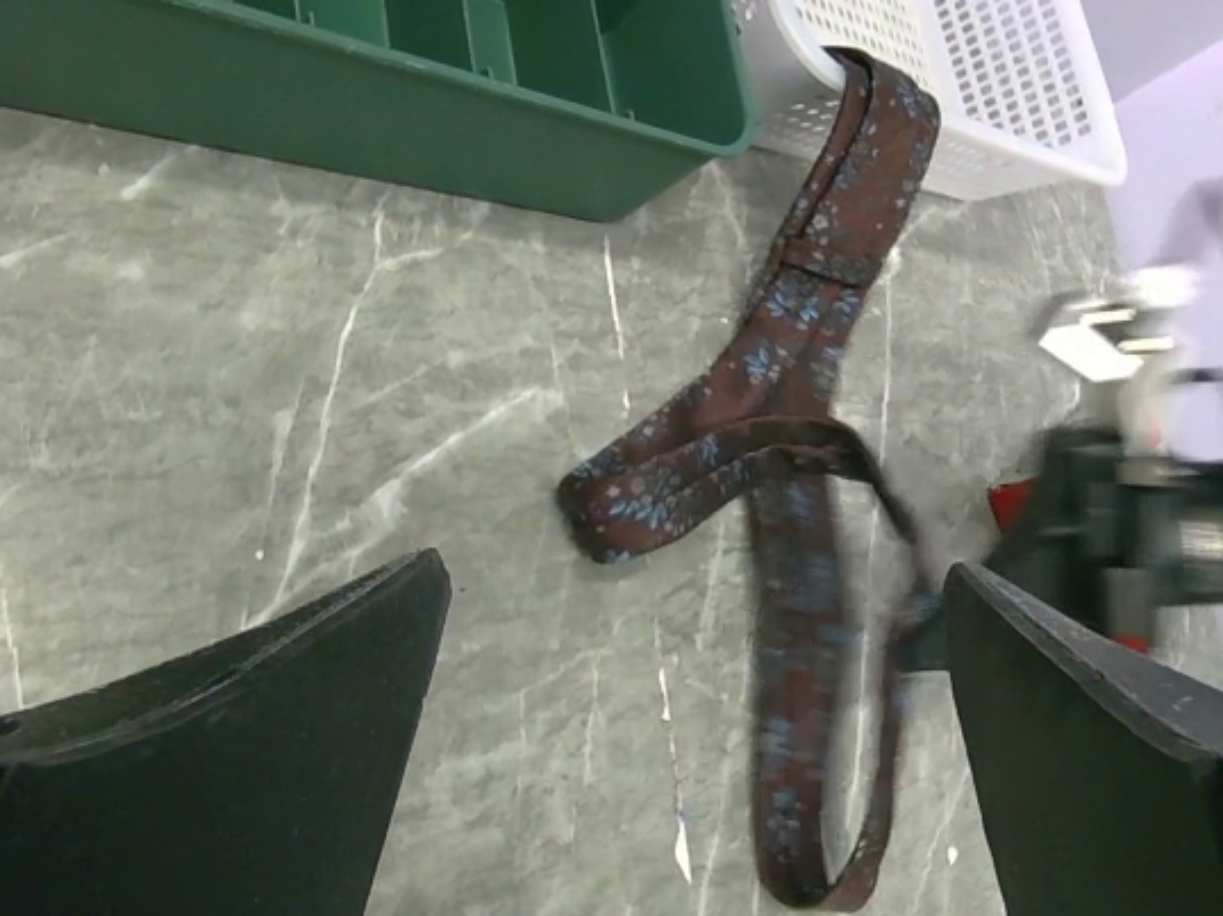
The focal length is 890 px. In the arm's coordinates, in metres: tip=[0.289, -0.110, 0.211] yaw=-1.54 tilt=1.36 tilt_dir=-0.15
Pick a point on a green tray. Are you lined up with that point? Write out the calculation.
Green tray: at (548, 67)
Going straight down, the gripper lands at: (316, 707)
Gap right in the picture ≈ 0.032 m
Gap up in the picture ≈ 0.272 m
Picture right, in the arm's axes = (cos(yaw), sin(yaw)) = (cos(-1.54), sin(-1.54)) = (0.031, -1.000)
Picture up, in the arm's axes = (-sin(yaw), cos(yaw)) = (1.000, 0.031)
Move = gap right × picture right + gap up × picture up = 0.032 × (0.031, -1.000) + 0.272 × (1.000, 0.031) = (0.273, -0.024) m
New position = tip + move = (0.289, -0.110) + (0.273, -0.024) = (0.562, -0.134) m
Length of the move = √(0.273² + (-0.024)²) = 0.274 m
Lined up (within 0.02 m)? 0.274 ≥ 0.02, so no
